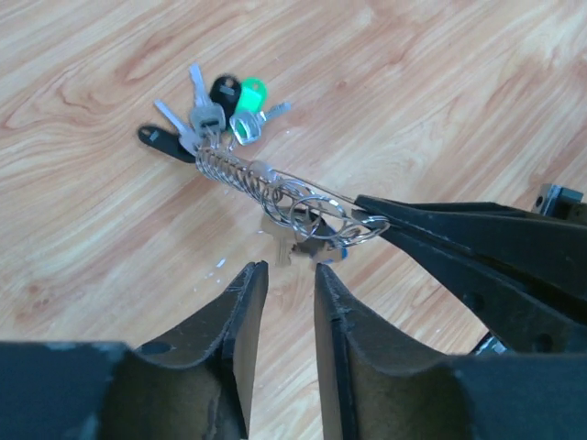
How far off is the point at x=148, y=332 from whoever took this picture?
0.282 meters
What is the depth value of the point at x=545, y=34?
0.403 meters
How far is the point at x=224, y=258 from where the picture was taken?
0.299 meters
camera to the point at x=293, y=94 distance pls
0.321 meters
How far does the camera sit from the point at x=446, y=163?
0.362 meters
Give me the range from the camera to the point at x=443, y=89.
0.364 meters
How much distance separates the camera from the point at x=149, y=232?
0.284 meters
